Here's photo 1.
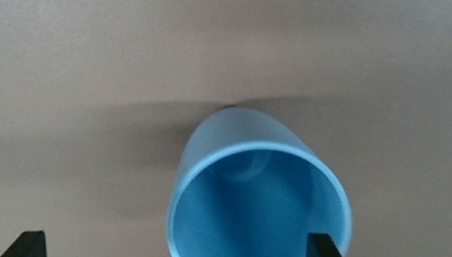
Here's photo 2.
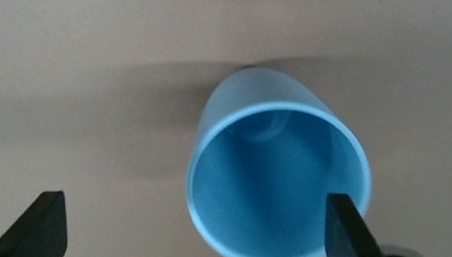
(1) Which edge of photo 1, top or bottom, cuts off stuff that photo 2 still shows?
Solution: Bottom
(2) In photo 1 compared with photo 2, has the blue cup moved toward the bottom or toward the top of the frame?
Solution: Toward the bottom
